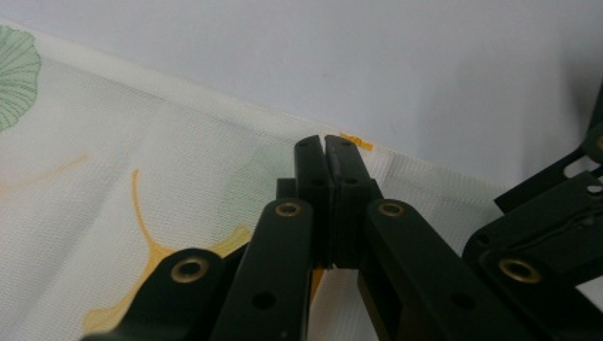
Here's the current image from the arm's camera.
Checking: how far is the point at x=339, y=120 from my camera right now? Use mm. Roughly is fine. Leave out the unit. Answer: 127
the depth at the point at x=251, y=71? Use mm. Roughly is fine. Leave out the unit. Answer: 135
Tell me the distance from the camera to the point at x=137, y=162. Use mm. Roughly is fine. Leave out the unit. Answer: 115
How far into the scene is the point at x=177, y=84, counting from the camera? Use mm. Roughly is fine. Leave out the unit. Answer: 129
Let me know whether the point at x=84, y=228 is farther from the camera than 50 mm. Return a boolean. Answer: True
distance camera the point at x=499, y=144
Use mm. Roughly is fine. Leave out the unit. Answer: 126
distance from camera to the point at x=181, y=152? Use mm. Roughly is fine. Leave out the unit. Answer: 117
